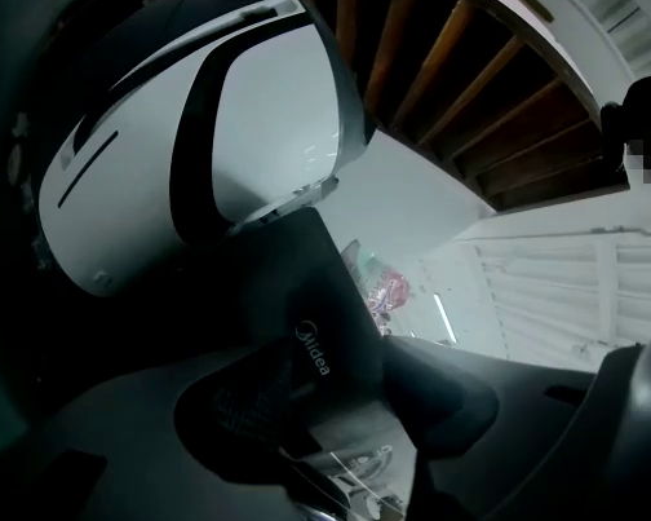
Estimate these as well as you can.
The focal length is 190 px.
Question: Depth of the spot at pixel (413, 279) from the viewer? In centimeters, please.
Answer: Approximately 444.3 centimeters.

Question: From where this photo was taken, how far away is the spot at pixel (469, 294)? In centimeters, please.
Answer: Somewhere near 279.5 centimeters.

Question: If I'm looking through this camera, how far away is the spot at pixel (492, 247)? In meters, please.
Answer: I'd estimate 2.017 meters.

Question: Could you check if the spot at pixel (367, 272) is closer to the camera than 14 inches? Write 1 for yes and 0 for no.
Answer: 0

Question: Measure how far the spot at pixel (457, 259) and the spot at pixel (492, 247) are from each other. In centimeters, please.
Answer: It comes to 67.7 centimeters.

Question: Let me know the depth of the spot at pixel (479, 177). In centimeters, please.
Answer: Depth: 147.7 centimeters.

